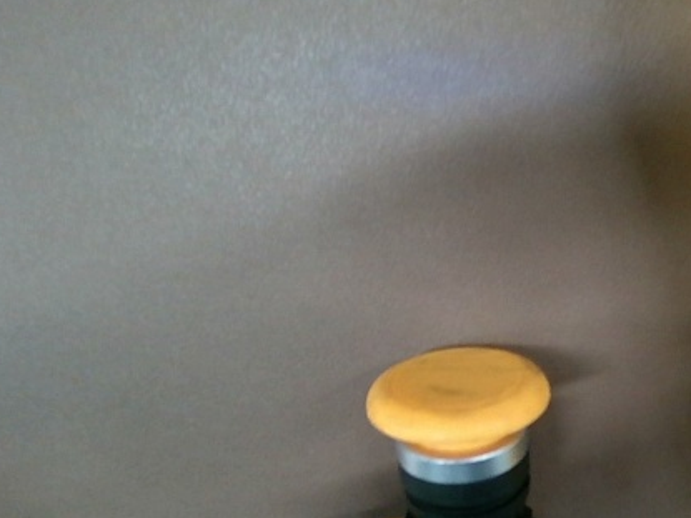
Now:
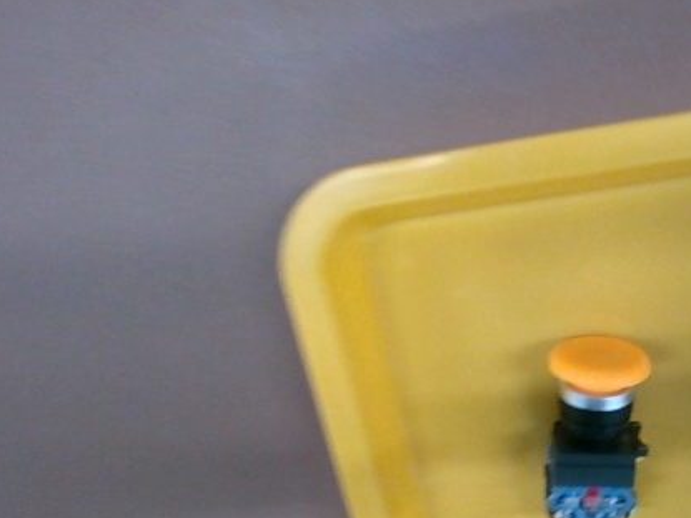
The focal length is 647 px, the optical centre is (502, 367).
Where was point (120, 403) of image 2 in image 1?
[344, 395]
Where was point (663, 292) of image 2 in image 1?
out of view
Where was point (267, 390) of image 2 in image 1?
[610, 322]
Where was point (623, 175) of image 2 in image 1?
out of view
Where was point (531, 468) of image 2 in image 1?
out of view
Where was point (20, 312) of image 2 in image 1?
[162, 256]
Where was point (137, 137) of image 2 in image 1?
out of view
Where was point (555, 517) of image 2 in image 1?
out of view
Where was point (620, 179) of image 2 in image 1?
out of view
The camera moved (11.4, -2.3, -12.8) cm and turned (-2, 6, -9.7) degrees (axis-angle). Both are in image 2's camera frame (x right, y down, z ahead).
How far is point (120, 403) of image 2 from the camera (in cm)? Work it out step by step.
Match in image 1: (344, 395)
Lens distortion: small
Corrected for the turn = (344, 395) rotated by (2, -6, 9.7) degrees = (270, 339)
Parallax in x = 270 - 120 = 150 px
Pixels from centre = 270 - 502 = -232 px
Depth = (focal length × move right - pixels from centre × move ahead) / parallax = (647 × 11.4 - (-232) × (-12.8)) / 150 = (7375.8 - 2969.6) / 150 = 4406.2 / 150 = 29.4 cm
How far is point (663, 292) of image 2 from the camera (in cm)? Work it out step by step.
Match in image 1: out of view, so can't triangulate
Estimated depth ≈ 26.0 cm
